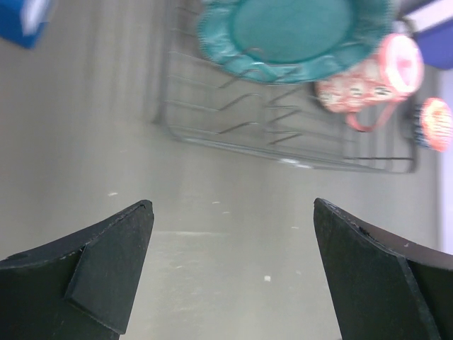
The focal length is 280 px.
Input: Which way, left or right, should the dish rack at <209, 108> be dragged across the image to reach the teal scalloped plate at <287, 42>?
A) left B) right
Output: B
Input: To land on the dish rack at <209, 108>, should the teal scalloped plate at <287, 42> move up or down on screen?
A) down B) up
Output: A
